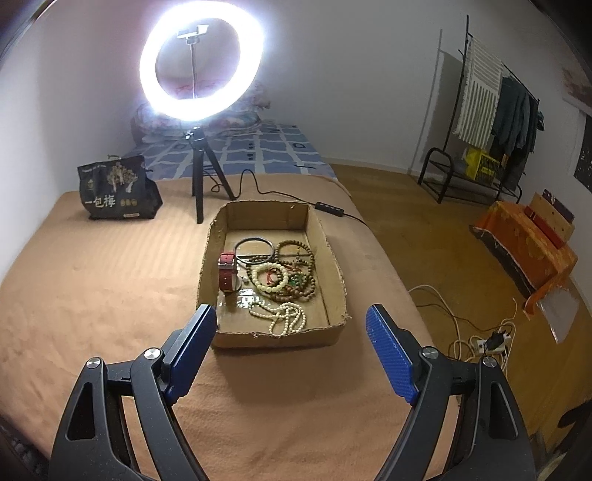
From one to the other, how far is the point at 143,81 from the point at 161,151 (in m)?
0.645

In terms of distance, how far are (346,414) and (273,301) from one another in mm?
184

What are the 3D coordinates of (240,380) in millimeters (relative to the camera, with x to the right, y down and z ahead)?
(-60, 158, 230)

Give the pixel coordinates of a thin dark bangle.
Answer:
(254, 242)

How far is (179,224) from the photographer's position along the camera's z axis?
447mm

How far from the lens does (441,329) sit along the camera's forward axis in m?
0.651

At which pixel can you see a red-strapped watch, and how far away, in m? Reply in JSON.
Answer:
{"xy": [226, 271], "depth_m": 0.290}

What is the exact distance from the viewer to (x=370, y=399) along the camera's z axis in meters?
0.220

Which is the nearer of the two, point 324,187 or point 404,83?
point 324,187

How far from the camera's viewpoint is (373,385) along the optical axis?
0.234 m

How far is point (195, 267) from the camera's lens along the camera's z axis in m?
0.357

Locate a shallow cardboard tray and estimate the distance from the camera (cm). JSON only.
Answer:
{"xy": [332, 261], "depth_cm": 31.4}

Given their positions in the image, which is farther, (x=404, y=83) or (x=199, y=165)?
(x=404, y=83)

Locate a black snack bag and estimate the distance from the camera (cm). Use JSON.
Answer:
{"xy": [118, 189], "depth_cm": 40.8}

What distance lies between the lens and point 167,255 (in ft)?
1.220

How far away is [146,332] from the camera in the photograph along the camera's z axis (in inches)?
9.95

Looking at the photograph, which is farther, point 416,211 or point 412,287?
point 416,211

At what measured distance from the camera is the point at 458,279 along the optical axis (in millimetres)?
860

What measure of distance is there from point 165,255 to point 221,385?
0.842ft

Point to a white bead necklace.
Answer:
(286, 318)

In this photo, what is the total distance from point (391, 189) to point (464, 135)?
32.59 inches

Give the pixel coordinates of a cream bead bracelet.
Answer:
(268,283)

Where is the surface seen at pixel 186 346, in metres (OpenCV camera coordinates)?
(-0.042, 0.041, 0.079)
